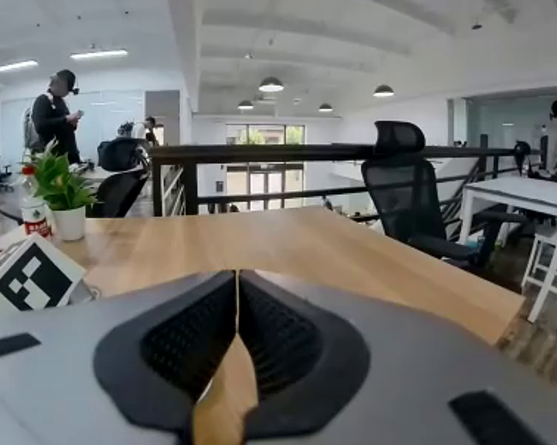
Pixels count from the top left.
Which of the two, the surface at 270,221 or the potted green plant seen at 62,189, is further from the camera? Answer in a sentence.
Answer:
It would be the surface at 270,221.
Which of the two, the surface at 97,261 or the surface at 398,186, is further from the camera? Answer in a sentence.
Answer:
It would be the surface at 398,186.
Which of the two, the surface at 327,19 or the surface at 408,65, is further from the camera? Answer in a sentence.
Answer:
It would be the surface at 408,65.
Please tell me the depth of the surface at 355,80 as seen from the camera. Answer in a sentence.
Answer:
The camera is 5.95 metres from the surface at 355,80.
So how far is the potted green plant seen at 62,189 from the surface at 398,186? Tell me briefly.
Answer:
1.35 metres or so.
